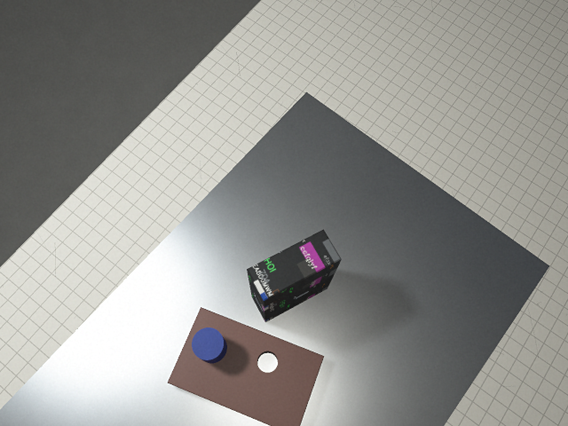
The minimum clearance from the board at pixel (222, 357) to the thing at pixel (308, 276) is 8 millimetres.
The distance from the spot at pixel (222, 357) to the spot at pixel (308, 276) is 96 millimetres.
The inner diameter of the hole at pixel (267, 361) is 14 millimetres.
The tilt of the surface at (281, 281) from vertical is 90°.
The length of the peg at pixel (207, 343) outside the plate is 28 millimetres.
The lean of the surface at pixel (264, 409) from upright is 90°.
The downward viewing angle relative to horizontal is 70°.
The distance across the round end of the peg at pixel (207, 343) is 21 millimetres.
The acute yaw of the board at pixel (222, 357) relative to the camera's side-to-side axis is 21°.
